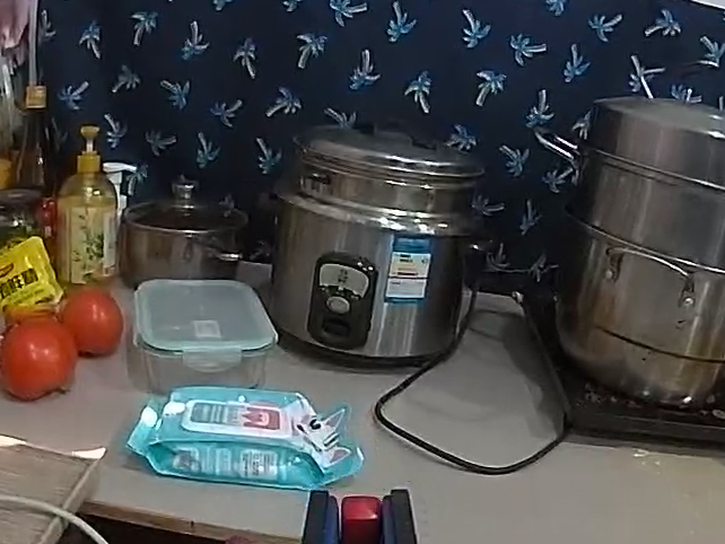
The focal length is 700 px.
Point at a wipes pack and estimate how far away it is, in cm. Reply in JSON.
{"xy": [209, 433], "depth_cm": 58.0}
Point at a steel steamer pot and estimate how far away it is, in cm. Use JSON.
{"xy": [686, 219], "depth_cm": 65.1}
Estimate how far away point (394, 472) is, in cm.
63.5
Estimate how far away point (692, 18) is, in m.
0.890
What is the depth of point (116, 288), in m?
0.932
